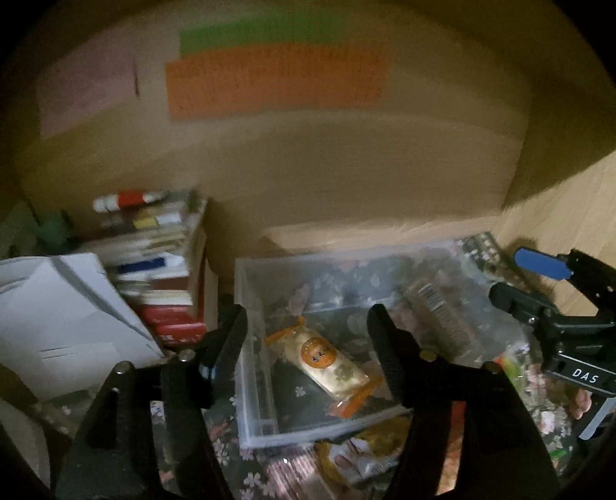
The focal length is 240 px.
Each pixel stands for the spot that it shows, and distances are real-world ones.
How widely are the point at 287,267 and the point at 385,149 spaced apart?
0.534 feet

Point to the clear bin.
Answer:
(250,384)

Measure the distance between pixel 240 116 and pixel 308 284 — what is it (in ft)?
0.64

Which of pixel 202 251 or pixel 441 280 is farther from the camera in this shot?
pixel 441 280

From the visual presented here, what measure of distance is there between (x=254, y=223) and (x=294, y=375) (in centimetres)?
15.8

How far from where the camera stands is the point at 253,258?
0.27 m

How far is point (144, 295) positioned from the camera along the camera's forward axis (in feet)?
0.46

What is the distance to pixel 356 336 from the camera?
0.24 meters

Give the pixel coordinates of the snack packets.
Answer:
[354, 460]

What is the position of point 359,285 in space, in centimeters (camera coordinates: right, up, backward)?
(6.3, -4.6, -28.6)

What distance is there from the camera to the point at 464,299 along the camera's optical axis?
270 mm

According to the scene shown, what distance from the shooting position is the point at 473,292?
27.9 cm

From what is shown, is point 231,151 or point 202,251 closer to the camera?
point 231,151

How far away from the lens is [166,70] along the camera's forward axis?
0.12 meters

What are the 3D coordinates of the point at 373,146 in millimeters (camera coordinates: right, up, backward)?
(63, 98, -206)

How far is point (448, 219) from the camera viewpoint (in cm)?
29.1

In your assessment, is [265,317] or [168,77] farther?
[265,317]

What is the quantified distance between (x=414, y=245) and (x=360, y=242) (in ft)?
0.29

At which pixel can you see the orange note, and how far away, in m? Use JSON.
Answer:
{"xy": [275, 83], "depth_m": 0.152}

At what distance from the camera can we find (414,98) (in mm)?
175
